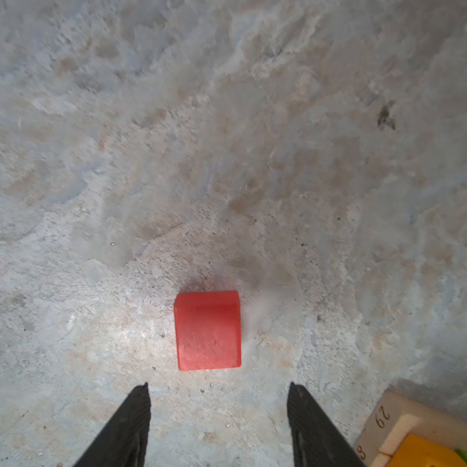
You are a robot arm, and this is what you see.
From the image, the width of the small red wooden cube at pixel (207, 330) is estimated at 3 cm.
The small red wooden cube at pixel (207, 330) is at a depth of 12 cm.
